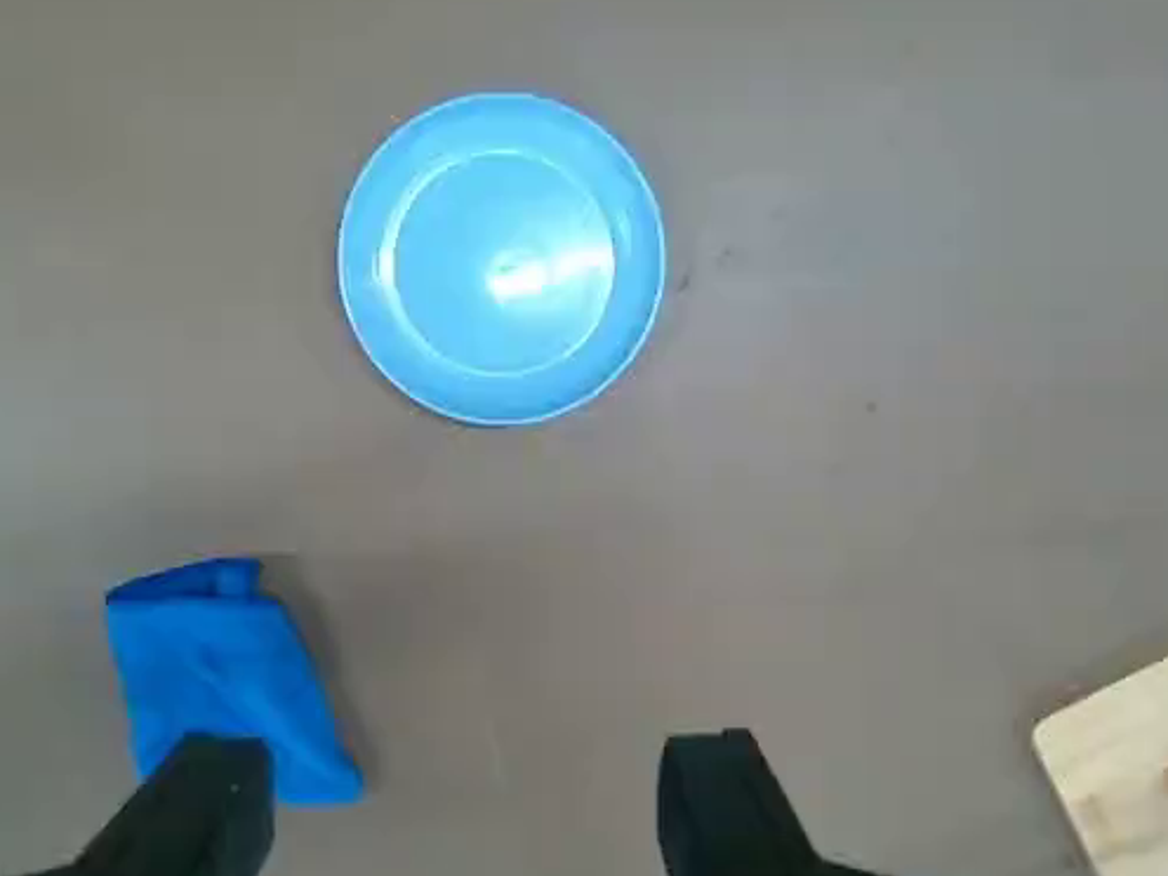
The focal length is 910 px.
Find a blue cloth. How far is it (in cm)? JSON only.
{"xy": [217, 679], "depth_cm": 57.2}
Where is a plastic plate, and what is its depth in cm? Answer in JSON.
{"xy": [505, 257], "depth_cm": 56.6}
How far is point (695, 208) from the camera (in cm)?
56.9
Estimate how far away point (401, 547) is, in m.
0.596
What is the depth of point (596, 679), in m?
0.607
